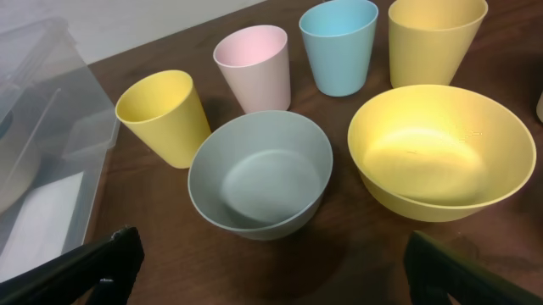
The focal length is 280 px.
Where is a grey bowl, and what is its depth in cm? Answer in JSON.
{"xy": [260, 169], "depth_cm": 27.4}
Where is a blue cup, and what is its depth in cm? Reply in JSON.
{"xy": [338, 22], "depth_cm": 30.2}
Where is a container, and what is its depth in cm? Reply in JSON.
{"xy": [59, 126], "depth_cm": 27.5}
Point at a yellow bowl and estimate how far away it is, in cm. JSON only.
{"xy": [442, 146], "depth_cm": 24.3}
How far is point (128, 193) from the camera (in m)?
0.295
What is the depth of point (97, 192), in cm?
30.6
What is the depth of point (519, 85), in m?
0.268
